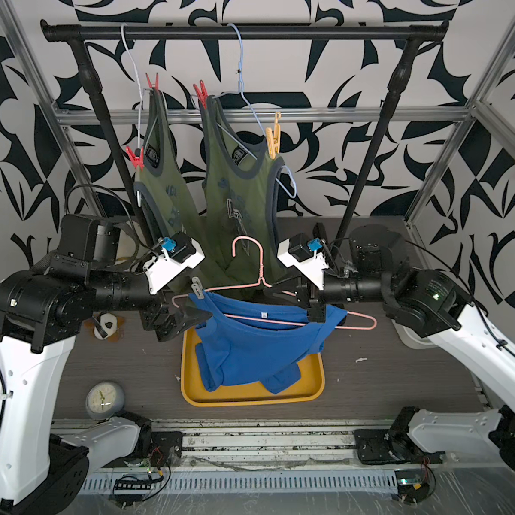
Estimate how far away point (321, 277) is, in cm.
51.0
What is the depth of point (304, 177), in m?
1.136
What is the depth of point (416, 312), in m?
0.424
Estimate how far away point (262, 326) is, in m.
0.695
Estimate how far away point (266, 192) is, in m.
0.660
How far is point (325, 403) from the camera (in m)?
0.814
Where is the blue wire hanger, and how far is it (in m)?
(286, 178), 1.158 m
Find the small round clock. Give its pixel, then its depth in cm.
(104, 400), 78.7 cm
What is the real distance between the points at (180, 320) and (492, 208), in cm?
89.7
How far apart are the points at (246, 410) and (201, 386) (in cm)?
12.9
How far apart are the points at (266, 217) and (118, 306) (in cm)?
38.3
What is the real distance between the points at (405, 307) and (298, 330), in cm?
23.5
